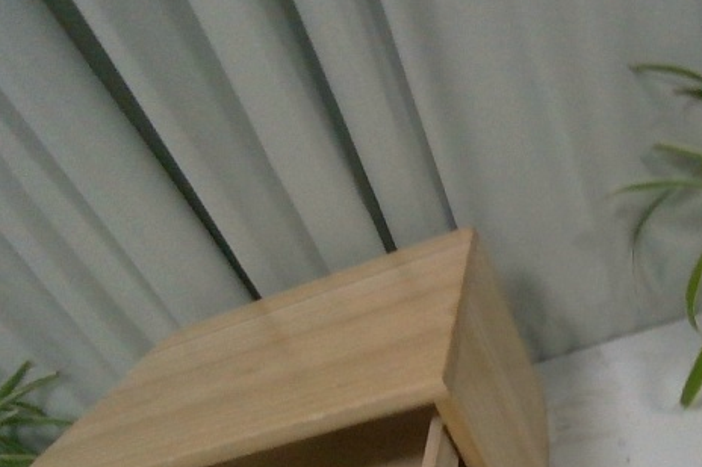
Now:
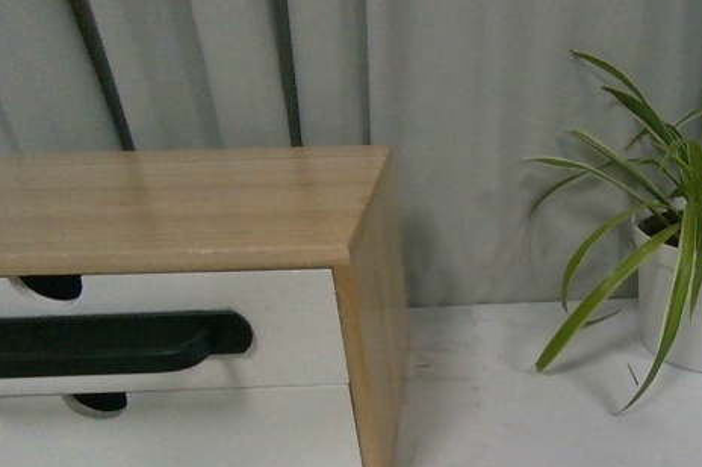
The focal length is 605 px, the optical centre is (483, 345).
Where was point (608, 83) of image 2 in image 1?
[680, 85]
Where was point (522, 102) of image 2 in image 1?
[593, 134]
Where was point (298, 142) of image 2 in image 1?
[391, 244]
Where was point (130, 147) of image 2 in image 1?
[257, 295]
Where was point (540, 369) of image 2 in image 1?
[686, 405]
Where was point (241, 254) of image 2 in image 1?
[348, 412]
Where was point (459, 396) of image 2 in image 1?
[606, 455]
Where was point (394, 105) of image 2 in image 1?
[467, 181]
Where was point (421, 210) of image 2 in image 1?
[522, 269]
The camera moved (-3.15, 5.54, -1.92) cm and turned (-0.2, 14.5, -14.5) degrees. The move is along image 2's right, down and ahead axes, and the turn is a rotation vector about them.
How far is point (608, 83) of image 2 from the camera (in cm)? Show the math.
In image 1: (680, 85)
Lens distortion: small
With the camera's turn undone = (680, 85) rotated by (0.2, -14.5, 14.5) degrees = (577, 134)
Shift in y = 134 − 83 = 51 px
Pixels from centre = 134 − 345 = -211 px
Depth = (focal length × move down − pixels from centre × move ahead) / shift = (605 × 5.54 − (-211) × (-1.92)) / 51 = (3351.7 − 405.12) / 51 = 2946.58 / 51 = 57.8 cm
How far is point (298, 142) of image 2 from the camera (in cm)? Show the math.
In image 1: (391, 244)
Lens distortion: small
With the camera's turn undone = (391, 244) rotated by (0.2, -14.5, 14.5) degrees = (258, 193)
Shift in y = 193 − 142 = 51 px
Pixels from centre = 193 − 345 = -152 px
Depth = (focal length × move down − pixels from centre × move ahead) / shift = (605 × 5.54 − (-152) × (-1.92)) / 51 = (3351.7 − 291.84) / 51 = 3059.86 / 51 = 60.0 cm
